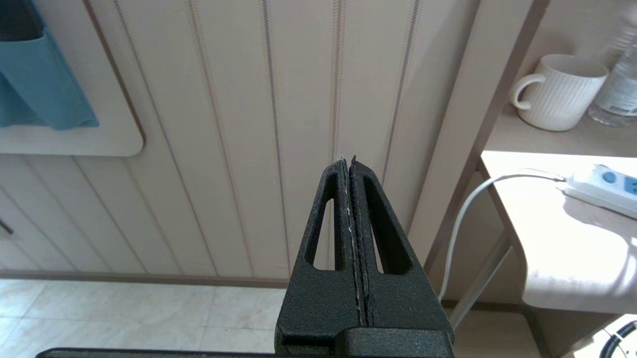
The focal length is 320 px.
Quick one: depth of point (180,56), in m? 0.513 m
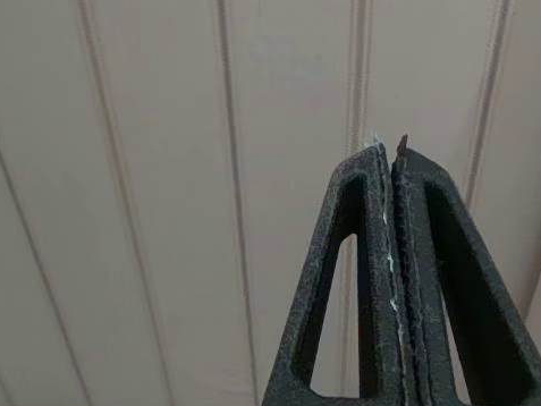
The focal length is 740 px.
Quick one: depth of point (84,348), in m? 0.918 m
